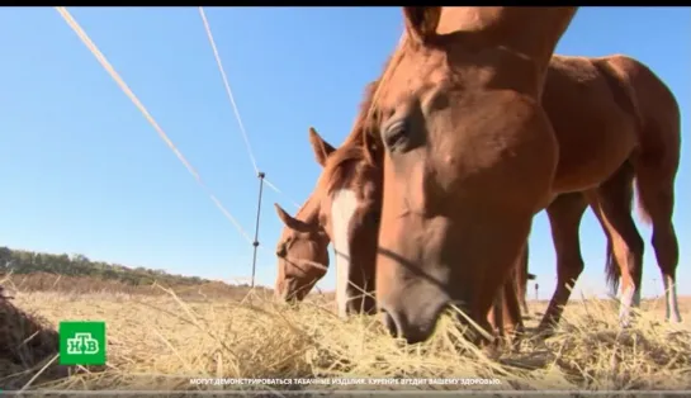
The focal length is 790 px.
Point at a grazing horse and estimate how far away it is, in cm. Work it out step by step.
Pixel: (649, 160)
Endpoints: (591, 58), (624, 317)
Apparent span = sqrt((624 - 591)^2 + (317 - 58)^2) = 261 px
Real span: about 150.0 cm
Distance from the camera = focal length * real span / apparent span = 790 * 150.0 / 261 = 454.0 cm
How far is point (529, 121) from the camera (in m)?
2.916
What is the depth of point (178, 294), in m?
3.024
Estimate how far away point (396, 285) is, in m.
2.825
